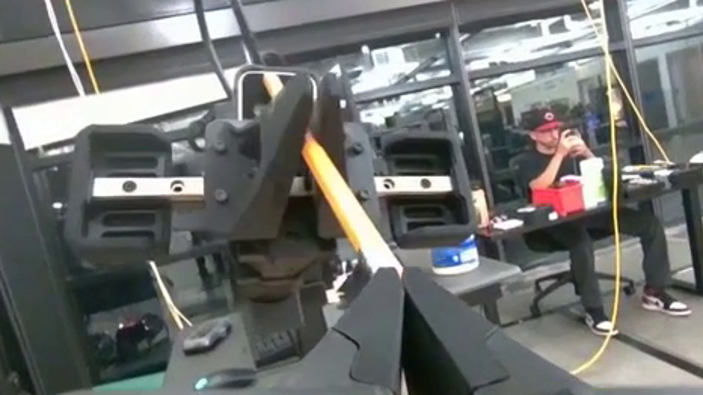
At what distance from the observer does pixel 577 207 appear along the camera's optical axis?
7.876 ft

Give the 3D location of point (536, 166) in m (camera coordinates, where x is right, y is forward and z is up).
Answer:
(1.167, 3.065, 0.196)

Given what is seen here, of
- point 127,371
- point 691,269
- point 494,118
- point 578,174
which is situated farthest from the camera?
point 494,118

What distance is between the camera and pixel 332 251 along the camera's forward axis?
276 millimetres

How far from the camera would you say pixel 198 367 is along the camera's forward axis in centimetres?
106.3

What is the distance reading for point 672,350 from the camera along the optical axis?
2.370 metres

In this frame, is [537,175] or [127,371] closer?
[537,175]

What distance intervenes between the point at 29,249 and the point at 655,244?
3682 millimetres

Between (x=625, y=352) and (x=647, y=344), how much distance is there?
0.428 ft

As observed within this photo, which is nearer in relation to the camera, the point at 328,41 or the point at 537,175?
the point at 537,175

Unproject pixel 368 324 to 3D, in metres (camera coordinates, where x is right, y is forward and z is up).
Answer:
(0.003, 0.076, -0.020)

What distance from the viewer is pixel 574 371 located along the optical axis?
7.861 feet

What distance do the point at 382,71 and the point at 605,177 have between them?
1836mm

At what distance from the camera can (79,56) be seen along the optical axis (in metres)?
3.226

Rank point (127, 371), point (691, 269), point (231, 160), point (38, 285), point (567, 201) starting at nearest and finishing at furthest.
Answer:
1. point (231, 160)
2. point (567, 201)
3. point (38, 285)
4. point (691, 269)
5. point (127, 371)

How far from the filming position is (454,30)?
12.207ft

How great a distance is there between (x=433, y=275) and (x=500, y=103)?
3.032 m

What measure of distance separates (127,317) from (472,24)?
11.016ft

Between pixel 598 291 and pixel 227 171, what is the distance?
3120mm

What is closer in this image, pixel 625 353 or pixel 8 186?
pixel 625 353

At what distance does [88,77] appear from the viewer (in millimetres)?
3287

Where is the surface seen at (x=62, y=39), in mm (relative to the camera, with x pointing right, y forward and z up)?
(-1866, 3171, 1019)

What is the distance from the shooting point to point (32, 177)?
336.6 centimetres
